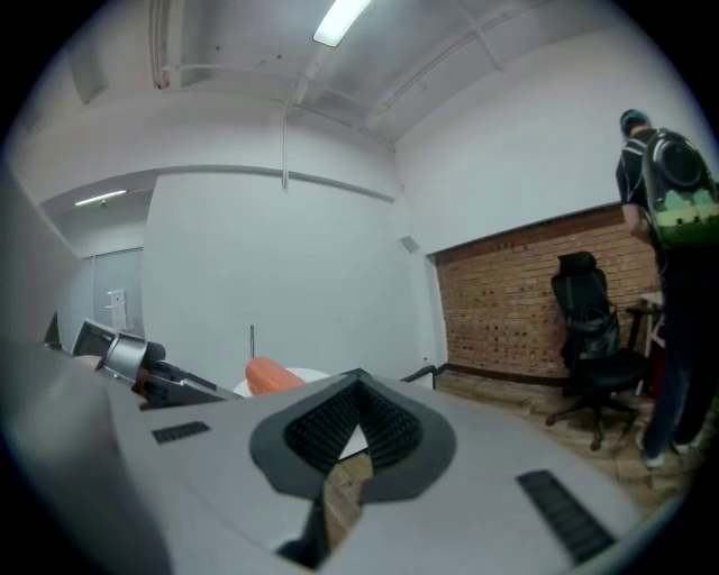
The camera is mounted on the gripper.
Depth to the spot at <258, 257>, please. 1035 mm
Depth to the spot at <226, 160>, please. 856 mm
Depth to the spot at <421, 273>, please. 1789 mm
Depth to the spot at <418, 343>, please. 1810 mm
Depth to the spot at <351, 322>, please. 1371 mm
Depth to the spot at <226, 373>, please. 839 mm
